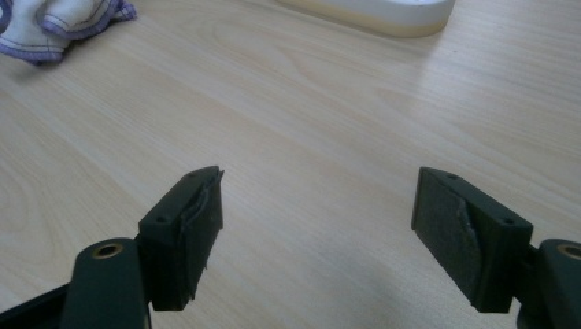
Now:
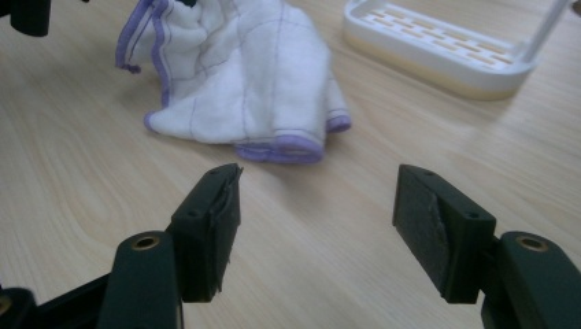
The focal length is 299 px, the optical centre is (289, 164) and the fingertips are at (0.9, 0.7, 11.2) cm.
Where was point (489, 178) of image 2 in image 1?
[424, 111]
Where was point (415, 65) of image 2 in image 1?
[341, 9]
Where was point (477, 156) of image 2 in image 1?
[411, 92]
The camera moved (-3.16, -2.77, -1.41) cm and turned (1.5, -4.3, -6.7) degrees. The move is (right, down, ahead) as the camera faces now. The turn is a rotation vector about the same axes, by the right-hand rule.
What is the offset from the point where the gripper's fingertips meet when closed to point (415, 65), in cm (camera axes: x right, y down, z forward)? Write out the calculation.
In image 1: (341, 9)
Lens distortion: small
Without the rotation = (341, 9) rotated by (-1.5, 4.3, 6.7) degrees = (381, 25)
Parallax in y = 25 - 65 = -40 px
Pixels from centre = 25 - 164 = -139 px
Depth = (focal length · move down - pixels from centre · move ahead) / parallax = (299 · (-2.77) - (-139) · (-1.41)) / (-40) = (-828.23 - 195.99) / (-40) = -1024.22 / (-40) = 25.6 cm
Right of the camera = (x - centre x) · depth / focal length = (415 - 289) · 25.6 / 299 = 10.8 cm
Down from the camera = (y - centre y) · depth / focal length = (65 - 164) · 25.6 / 299 = -8.5 cm
From the fingertips = (right, down, depth) - fingertips = (10.8, -8.5, 25.6) - (0.9, 0.7, 11.2) = (9.9, -9.2, 14.4) cm
Between the fingers? no
